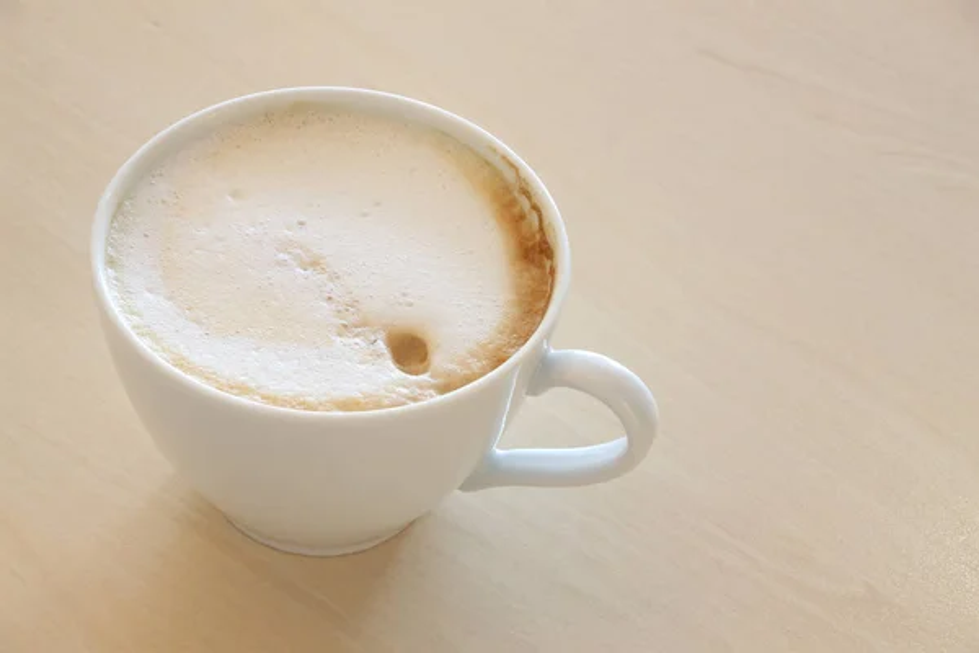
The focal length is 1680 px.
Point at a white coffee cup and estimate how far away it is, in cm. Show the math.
Position in the image: (380, 446)
Endpoints: (111, 353), (650, 436)
Span in the image = √((650 - 111)² + (436 - 353)²) = 545 px
Real span ≈ 10.8 cm
Depth = focal length · real span / span in the image = 1680 · 10.8 / 545 = 33.3 cm
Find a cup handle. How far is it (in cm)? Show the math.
Position in the image: (578, 457)
Endpoints: (464, 490), (642, 382)
Span in the image = √((642 - 464)² + (490 - 382)²) = 208 px
Real span ≈ 4.4 cm
Depth = focal length · real span / span in the image = 1680 · 4.4 / 208 = 35.5 cm
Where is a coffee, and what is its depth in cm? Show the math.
Position in the image: (328, 262)
Endpoints: (106, 252), (550, 271)
Span in the image = √((550 - 106)² + (271 - 252)²) = 444 px
Real span ≈ 9.2 cm
Depth = focal length · real span / span in the image = 1680 · 9.2 / 444 = 34.8 cm
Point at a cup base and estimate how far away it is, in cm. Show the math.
Position in the image: (315, 549)
Endpoints: (229, 521), (410, 524)
Span in the image = √((410 - 229)² + (524 - 521)²) = 181 px
Real span ≈ 4.0 cm
Depth = focal length · real span / span in the image = 1680 · 4.0 / 181 = 37.1 cm
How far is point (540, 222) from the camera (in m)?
0.360
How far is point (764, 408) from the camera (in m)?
0.413
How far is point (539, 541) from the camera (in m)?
0.379
